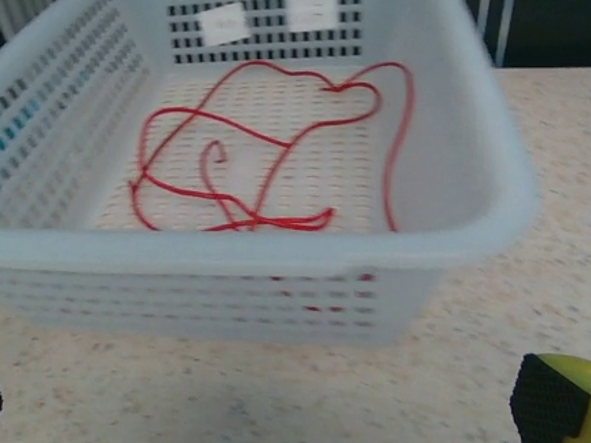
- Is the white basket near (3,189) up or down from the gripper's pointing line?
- Down.
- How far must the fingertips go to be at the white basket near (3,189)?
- ~0.240 m.
